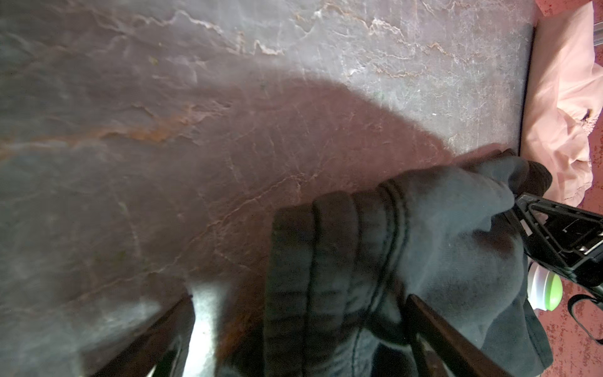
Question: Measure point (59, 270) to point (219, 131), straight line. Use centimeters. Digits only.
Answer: 7.5

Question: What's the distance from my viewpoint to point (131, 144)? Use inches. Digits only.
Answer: 3.3

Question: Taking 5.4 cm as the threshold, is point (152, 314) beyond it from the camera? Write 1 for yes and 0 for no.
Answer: 1

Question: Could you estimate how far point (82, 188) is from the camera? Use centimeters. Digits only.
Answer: 7.7

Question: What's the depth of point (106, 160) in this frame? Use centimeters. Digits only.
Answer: 8.0

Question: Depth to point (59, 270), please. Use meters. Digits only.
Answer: 0.075

